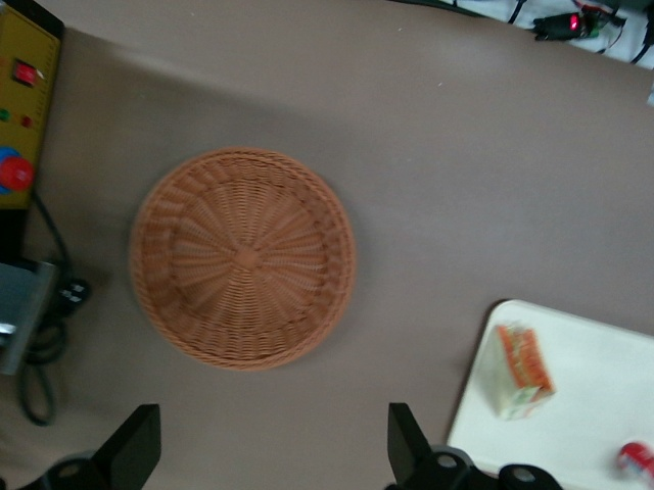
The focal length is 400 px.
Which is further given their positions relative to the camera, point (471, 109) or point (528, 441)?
point (528, 441)

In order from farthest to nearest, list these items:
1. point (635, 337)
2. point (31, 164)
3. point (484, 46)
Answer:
1. point (635, 337)
2. point (484, 46)
3. point (31, 164)

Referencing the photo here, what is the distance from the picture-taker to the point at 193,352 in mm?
528

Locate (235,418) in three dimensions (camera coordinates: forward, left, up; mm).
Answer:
(588, 140, -251)

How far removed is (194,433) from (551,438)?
541 mm

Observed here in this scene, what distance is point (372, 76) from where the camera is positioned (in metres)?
0.547

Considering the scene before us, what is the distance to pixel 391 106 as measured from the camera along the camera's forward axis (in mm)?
552

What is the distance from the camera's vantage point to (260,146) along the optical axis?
55.1 cm

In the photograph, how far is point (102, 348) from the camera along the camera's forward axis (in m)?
0.572

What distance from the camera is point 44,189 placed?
548 mm

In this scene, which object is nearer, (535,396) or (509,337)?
(535,396)

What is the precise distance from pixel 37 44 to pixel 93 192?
18.6cm

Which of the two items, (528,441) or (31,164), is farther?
(528,441)

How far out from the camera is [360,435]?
59.6 centimetres

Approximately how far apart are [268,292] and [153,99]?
0.309 meters

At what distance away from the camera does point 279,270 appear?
551 mm

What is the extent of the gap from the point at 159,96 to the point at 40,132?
16.2 centimetres

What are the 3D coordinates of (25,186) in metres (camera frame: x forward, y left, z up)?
(0.493, 0.382, 0.080)

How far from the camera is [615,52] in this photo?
55.0cm

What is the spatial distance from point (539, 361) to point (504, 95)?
369 mm

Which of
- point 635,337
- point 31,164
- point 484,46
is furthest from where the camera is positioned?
point 635,337

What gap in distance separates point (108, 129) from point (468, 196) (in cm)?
51.2

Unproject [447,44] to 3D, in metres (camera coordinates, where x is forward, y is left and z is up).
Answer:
(0.546, -0.162, 0.285)
